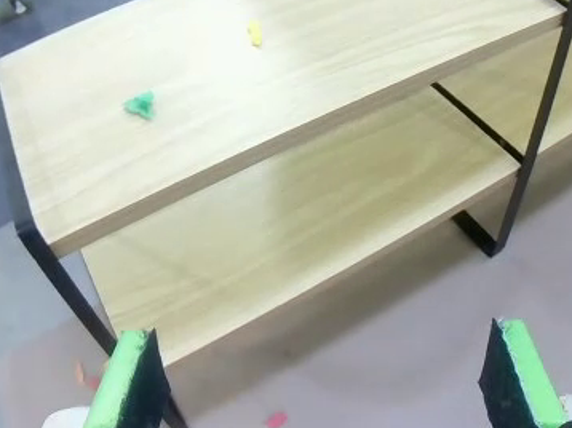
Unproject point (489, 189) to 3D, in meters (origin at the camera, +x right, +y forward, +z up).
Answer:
(0.191, 0.522, 0.022)

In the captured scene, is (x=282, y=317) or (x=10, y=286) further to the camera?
(x=10, y=286)

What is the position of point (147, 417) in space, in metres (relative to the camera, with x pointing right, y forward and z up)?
(-0.032, 0.125, -0.047)

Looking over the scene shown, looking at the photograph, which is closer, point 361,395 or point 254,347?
point 361,395

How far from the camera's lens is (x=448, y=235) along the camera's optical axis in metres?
0.68

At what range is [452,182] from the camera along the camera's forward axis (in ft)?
1.72

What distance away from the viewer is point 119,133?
33.3cm

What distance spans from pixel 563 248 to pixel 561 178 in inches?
4.56

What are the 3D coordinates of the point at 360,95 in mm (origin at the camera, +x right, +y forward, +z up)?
(44, 338, 71)

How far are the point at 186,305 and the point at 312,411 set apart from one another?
7.48 inches

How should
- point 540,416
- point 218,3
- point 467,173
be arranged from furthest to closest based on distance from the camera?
point 467,173, point 218,3, point 540,416

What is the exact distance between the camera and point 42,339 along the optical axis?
2.089 feet

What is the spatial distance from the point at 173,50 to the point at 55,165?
11.8 centimetres

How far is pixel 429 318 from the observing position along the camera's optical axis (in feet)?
2.02

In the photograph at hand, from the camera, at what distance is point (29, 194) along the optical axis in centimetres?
29.6

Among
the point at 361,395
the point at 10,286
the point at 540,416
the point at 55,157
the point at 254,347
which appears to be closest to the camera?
the point at 540,416

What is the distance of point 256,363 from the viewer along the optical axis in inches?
23.70

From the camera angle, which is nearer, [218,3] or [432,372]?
[218,3]

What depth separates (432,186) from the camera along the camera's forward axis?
0.52 metres

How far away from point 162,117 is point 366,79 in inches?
4.97

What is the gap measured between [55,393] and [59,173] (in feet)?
1.24

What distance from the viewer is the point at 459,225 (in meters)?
0.69

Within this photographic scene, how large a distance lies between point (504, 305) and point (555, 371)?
0.314ft
